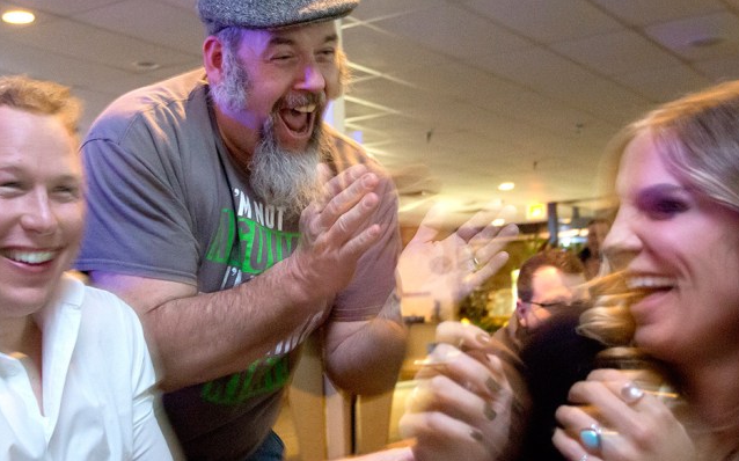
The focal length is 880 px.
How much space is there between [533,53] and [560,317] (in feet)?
17.3

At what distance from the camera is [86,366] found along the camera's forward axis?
135 centimetres

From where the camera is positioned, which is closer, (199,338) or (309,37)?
(199,338)

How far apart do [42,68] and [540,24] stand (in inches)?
144

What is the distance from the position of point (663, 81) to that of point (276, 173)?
21.1 feet

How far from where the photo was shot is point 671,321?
1.35m

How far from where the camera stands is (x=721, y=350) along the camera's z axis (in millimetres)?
1373

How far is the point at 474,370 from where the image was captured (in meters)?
1.22

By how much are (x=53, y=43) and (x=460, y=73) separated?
10.1 feet

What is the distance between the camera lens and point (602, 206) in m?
1.57

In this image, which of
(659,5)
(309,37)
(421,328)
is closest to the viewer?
(309,37)

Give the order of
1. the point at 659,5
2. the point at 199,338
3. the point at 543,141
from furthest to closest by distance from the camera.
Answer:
the point at 543,141 > the point at 659,5 > the point at 199,338

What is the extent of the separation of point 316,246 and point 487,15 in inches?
172

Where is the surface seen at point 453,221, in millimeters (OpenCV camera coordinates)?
(150, -16, 1617)

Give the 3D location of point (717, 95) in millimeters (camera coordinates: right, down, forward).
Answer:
(522, -203, 1387)

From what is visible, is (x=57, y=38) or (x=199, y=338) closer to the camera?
(x=199, y=338)

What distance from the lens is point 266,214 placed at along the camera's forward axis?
6.48 feet

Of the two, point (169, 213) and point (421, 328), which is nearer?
point (169, 213)

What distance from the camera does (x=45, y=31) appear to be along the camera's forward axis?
567 centimetres

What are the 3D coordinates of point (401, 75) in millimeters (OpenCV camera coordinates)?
(247, -1223, 7064)

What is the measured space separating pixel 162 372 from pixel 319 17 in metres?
0.84

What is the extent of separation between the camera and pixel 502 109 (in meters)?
8.41

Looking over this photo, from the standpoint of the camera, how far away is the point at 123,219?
5.85 feet
